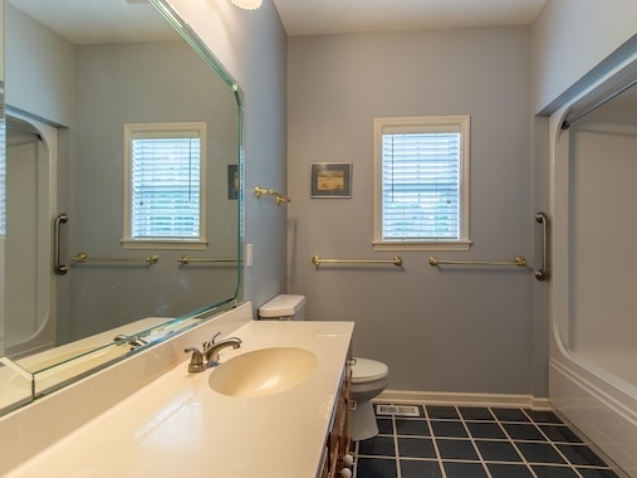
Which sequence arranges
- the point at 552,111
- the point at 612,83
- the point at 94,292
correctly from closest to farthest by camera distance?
the point at 94,292
the point at 612,83
the point at 552,111

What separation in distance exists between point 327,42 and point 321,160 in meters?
0.85

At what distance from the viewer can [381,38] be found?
2.26 m

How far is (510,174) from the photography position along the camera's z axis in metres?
2.12

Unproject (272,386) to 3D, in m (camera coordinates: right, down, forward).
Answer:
(-0.16, 0.52, 1.13)

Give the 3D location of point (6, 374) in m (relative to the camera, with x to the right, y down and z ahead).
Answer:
(-0.54, 0.23, 0.59)

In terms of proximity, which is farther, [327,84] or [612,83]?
[327,84]

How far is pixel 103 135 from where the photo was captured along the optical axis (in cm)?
86

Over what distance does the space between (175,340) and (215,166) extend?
2.28ft

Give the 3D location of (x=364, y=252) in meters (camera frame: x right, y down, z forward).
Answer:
(0.34, 0.10, 2.27)

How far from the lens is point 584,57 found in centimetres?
156

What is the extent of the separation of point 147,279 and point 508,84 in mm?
2454

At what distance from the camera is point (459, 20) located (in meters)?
2.11

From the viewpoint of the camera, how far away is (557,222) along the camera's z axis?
6.41 feet

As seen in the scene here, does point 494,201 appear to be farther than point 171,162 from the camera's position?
Yes

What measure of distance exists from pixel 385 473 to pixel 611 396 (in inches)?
47.2

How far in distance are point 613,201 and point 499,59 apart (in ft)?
4.05

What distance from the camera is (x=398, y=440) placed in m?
1.77

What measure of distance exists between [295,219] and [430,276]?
41.2 inches

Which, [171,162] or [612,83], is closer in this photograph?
[171,162]

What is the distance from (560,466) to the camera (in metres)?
1.51

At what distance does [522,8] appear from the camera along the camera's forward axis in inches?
77.4

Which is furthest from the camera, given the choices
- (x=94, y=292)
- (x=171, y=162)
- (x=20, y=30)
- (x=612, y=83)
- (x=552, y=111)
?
(x=552, y=111)
